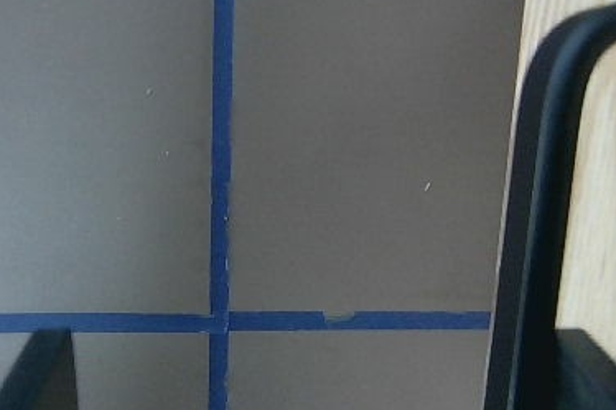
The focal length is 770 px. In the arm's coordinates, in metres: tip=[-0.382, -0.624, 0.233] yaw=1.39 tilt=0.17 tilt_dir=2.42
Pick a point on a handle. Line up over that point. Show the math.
Handle: pixel (524, 265)
Where the gripper would land: (243, 211)
Offset right in the picture ~ 0.035 m
Offset up in the picture ~ 0.022 m (measured parallel to the ground, though from here the point appears below the landing spot)
Picture right, in the arm's axes = (cos(yaw), sin(yaw)) = (cos(1.39), sin(1.39)) = (0.180, 0.984)
Picture up, in the arm's axes = (-sin(yaw), cos(yaw)) = (-0.984, 0.180)
Move = offset right * picture right + offset up * picture up = 0.035 * (0.180, 0.984) + 0.022 * (-0.984, 0.180) = (-0.015, 0.038) m
Goal = tip + move = (-0.382, -0.624) + (-0.015, 0.038) = (-0.397, -0.586) m
Length of the move = sqrt((-0.015)**2 + 0.038**2) = 0.041 m
Already lined up (within 0.02 m)? 0.041 >= 0.02, so no
